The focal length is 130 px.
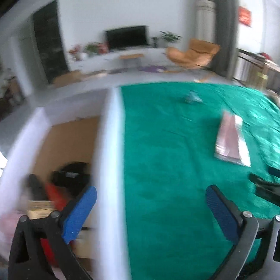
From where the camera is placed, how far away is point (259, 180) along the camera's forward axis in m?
0.172

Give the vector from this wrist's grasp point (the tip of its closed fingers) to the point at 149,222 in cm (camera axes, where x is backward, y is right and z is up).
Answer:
(-8.3, 0.7, -10.8)

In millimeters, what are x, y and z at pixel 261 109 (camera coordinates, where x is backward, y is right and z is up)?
(-426, 575, 160)

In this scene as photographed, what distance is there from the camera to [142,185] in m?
0.267

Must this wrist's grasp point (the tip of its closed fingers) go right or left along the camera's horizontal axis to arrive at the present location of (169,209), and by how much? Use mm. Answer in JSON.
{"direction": "right", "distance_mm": 45}

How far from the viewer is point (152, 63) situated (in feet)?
8.023

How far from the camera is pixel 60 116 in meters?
0.409

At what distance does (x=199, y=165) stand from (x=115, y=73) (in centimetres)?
263.3

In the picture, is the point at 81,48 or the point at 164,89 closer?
the point at 164,89

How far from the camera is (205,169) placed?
0.273 m

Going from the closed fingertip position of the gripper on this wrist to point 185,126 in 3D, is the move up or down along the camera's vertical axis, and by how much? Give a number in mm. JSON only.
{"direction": "up", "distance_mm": 85}

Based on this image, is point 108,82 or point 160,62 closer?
point 108,82

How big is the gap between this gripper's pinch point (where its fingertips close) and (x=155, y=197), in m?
0.139

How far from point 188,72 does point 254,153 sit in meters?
2.368

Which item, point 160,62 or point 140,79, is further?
point 160,62

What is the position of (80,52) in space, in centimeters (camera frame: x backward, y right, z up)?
(-228.1, -136.1, 195.7)

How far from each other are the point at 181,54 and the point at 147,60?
84.3 centimetres

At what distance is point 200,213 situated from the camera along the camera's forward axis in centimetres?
20.6

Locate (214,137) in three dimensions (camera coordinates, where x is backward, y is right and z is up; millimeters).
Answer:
(-335, 212, 8)

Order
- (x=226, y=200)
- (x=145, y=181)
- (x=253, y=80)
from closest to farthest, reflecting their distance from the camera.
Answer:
1. (x=226, y=200)
2. (x=145, y=181)
3. (x=253, y=80)

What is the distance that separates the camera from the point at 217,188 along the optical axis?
9.0 cm

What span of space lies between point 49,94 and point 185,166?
3.151 metres

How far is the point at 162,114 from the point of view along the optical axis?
1.400ft

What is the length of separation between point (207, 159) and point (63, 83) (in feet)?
9.978

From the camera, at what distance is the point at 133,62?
242.8 cm

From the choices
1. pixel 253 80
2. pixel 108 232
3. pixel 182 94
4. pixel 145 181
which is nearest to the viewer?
pixel 108 232

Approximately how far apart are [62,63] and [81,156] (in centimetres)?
321.4
